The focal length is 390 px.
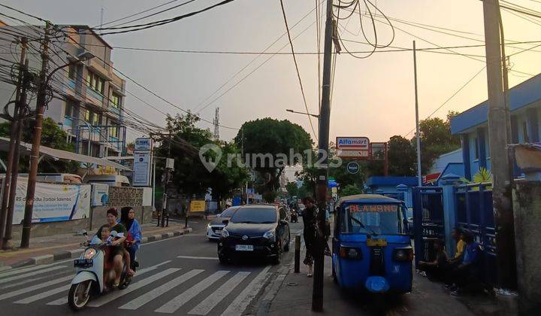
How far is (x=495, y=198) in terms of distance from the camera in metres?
5.87

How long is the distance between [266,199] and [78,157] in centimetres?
4273

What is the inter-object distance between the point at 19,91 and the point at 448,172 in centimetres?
2079

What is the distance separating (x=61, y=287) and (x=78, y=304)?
2.19 meters

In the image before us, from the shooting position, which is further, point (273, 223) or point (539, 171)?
point (273, 223)

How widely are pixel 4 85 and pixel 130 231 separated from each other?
1080 inches

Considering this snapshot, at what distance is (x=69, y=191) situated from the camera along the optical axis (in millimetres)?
17938

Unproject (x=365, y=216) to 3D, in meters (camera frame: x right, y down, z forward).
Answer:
(1.71, 1.05, 7.09)

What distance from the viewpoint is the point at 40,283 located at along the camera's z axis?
8258 millimetres

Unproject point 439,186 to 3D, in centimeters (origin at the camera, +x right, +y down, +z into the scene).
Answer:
(400, 69, 934)

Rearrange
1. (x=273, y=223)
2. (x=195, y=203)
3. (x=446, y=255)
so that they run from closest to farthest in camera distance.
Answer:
(x=446, y=255) < (x=273, y=223) < (x=195, y=203)

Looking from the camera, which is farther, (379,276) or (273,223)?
(273,223)

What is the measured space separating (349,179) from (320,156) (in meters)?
42.1

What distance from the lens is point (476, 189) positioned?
764 cm

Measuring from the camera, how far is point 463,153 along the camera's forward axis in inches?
846

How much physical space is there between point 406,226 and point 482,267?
1.68 m

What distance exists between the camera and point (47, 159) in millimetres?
25109

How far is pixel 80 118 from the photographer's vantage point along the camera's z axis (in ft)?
106

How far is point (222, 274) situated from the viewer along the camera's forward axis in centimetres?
963

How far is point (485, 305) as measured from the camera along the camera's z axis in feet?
21.0

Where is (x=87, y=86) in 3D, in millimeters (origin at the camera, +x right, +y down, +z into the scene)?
(-14497, -5686, 31234)

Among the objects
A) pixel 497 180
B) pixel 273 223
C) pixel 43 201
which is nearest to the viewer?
pixel 497 180
